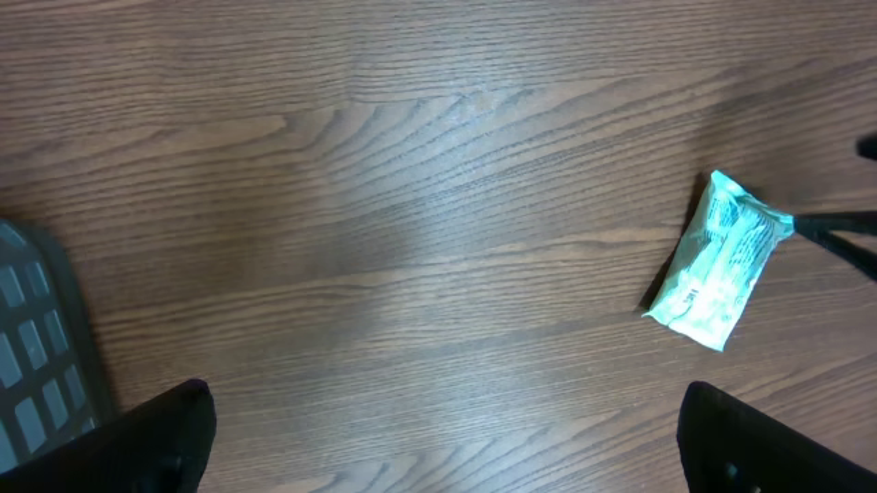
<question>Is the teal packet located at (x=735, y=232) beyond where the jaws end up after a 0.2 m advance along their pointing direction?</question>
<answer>yes</answer>
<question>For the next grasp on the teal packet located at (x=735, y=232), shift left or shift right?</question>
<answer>right</answer>
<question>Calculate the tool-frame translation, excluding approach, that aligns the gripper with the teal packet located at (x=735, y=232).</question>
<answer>right: 0.240 m, down: 0.074 m</answer>
